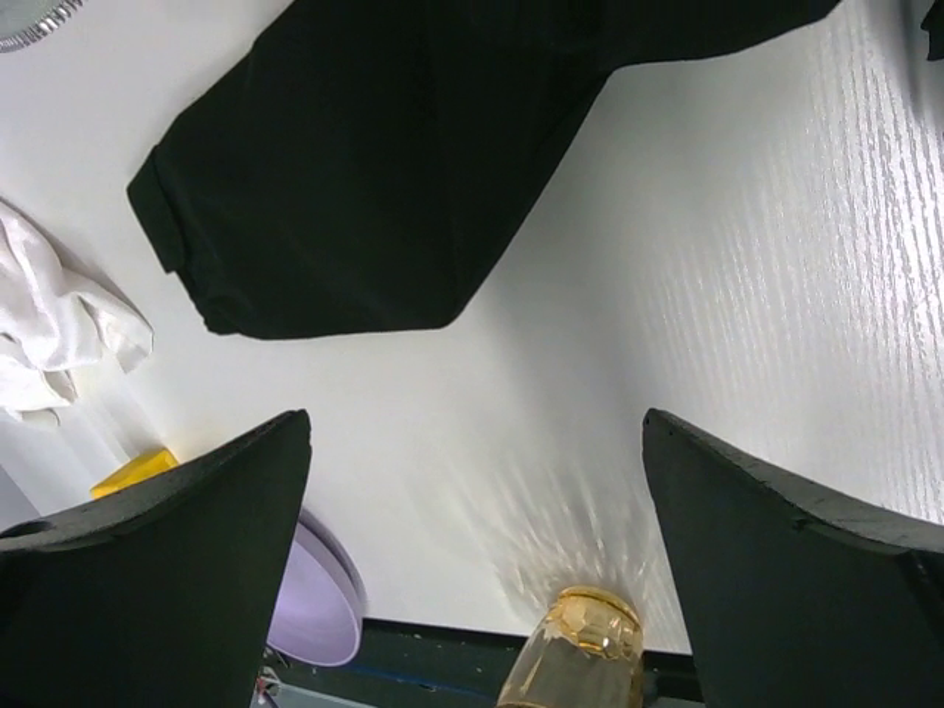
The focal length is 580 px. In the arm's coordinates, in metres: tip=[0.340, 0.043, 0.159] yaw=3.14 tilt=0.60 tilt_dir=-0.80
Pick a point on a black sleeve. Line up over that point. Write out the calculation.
Black sleeve: at (415, 179)
Going straight down, the gripper lands at: (610, 265)
Offset right in the image ~ -0.080 m
Offset up in the image ~ 0.038 m
Image right, in the arm's axes = (cos(yaw), sin(yaw)) = (cos(3.14), sin(3.14)) = (-1.000, 0.002)
Image up, in the arm's axes = (-sin(yaw), cos(yaw)) = (-0.002, -1.000)
Move = offset right * image right + offset up * image up = -0.080 * (-1.000, 0.002) + 0.038 * (-0.002, -1.000) = (0.080, -0.038) m
New position = tip + move = (0.340, 0.043) + (0.080, -0.038) = (0.420, 0.005) m
Distance to move = sqrt(0.080**2 + (-0.038)**2) = 0.089 m
Lined up to begin with (within 0.02 m)? 0.089 >= 0.02, so no
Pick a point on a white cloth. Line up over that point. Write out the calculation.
White cloth: at (52, 317)
Going straight down, the gripper lands at: (610, 265)
Offset right in the image ~ -0.416 m
Offset up in the image ~ -0.087 m
Image right, in the arm's axes = (cos(yaw), sin(yaw)) = (cos(3.14), sin(3.14)) = (-1.000, 0.002)
Image up, in the arm's axes = (-sin(yaw), cos(yaw)) = (-0.002, -1.000)
Move = offset right * image right + offset up * image up = -0.416 * (-1.000, 0.002) + (-0.087) * (-0.002, -1.000) = (0.416, 0.086) m
New position = tip + move = (0.340, 0.043) + (0.416, 0.086) = (0.756, 0.129) m
Distance to move = sqrt(0.416**2 + 0.086**2) = 0.425 m
Lined up to begin with (within 0.02 m)? 0.425 >= 0.02, so no
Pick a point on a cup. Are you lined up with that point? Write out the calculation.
Cup: at (575, 651)
Going straight down, the gripper lands at: (610, 265)
Offset right in the image ~ 0.008 m, ignoring height (the point only appears left of the landing spot because of the viewpoint)
Offset up in the image ~ -0.228 m
Image right, in the arm's axes = (cos(yaw), sin(yaw)) = (cos(3.14), sin(3.14)) = (-1.000, 0.002)
Image up, in the arm's axes = (-sin(yaw), cos(yaw)) = (-0.002, -1.000)
Move = offset right * image right + offset up * image up = 0.008 * (-1.000, 0.002) + (-0.228) * (-0.002, -1.000) = (-0.008, 0.228) m
New position = tip + move = (0.340, 0.043) + (-0.008, 0.228) = (0.332, 0.271) m
Distance to move = sqrt((-0.008)**2 + 0.228**2) = 0.228 m
Lined up (within 0.02 m)? 0.228 >= 0.02, so no
